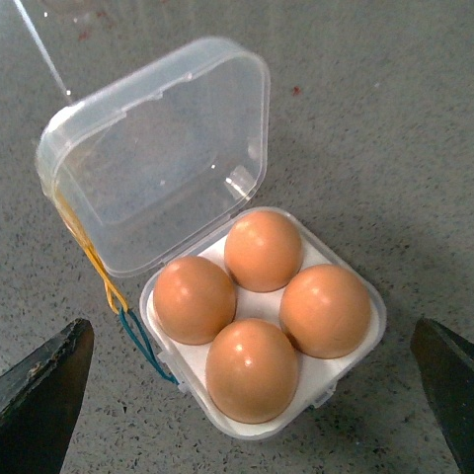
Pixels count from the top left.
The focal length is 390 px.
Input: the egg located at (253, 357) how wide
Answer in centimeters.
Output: 4.0 centimeters
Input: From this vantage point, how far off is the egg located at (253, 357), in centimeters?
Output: 16.2 centimeters
